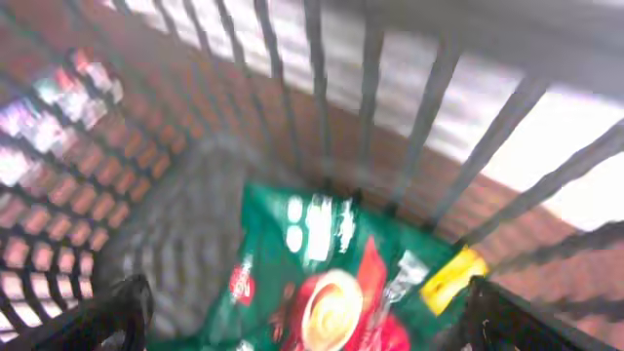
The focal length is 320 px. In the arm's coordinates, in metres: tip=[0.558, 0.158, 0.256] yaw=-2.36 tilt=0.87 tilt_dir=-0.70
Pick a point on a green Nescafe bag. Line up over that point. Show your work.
Green Nescafe bag: at (341, 286)
Going straight down, the gripper lands at: (333, 310)
Error right in the image ≈ 0.006 m
Error up in the image ≈ 0.018 m
Image right, in the arm's axes = (cos(yaw), sin(yaw)) = (cos(-2.36), sin(-2.36)) = (-0.710, -0.704)
Image up, in the arm's axes = (-sin(yaw), cos(yaw)) = (0.704, -0.710)
Move = error right · image right + error up · image up = 0.006 · (-0.710, -0.704) + 0.018 · (0.704, -0.710) = (0.008, -0.017) m
Goal = tip + move = (0.558, 0.158) + (0.008, -0.017) = (0.566, 0.141) m
Length of the move = √(0.008² + (-0.017)²) = 0.019 m
Already lined up (within 0.02 m)? 0.019 < 0.02, so yes
